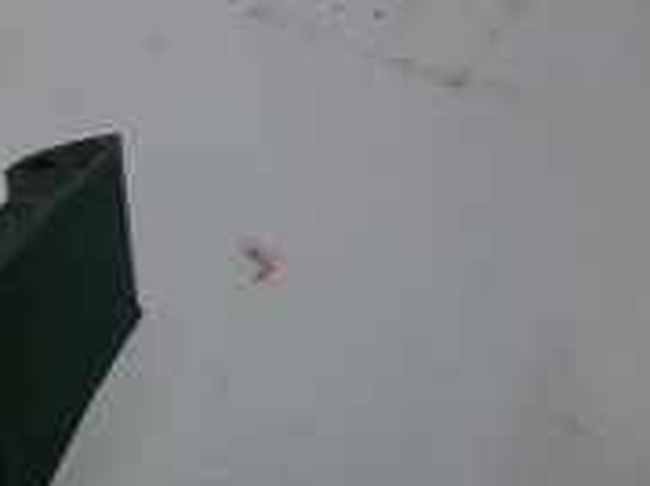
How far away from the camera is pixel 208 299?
166 millimetres

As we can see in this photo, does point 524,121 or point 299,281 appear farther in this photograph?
point 524,121

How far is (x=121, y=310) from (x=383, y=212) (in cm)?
9.4

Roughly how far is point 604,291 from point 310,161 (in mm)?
78

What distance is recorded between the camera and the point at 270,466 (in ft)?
0.460

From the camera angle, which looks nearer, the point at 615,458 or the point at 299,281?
the point at 615,458

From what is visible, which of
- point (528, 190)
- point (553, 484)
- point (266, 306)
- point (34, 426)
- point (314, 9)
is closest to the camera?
point (34, 426)

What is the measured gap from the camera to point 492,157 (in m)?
0.206

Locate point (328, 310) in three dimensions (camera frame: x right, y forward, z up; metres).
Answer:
(0.001, 0.165, -0.014)

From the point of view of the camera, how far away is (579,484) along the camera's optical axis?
0.141 meters

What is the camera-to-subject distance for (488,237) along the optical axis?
18.5 cm

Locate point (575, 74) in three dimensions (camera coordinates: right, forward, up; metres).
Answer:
(0.079, 0.240, 0.053)

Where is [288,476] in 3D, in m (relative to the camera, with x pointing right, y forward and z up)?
(-0.006, 0.139, -0.040)

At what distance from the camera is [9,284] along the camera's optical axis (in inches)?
2.93

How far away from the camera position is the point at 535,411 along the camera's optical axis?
15.1 centimetres

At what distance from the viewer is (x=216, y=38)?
24.1 cm

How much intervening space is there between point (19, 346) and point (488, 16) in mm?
224

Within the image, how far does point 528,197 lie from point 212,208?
0.256 ft

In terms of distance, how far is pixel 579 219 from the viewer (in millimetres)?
191

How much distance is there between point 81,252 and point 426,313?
91 mm

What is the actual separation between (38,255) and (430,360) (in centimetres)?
9.5

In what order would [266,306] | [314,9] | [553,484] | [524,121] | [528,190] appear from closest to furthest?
1. [553,484]
2. [266,306]
3. [528,190]
4. [524,121]
5. [314,9]
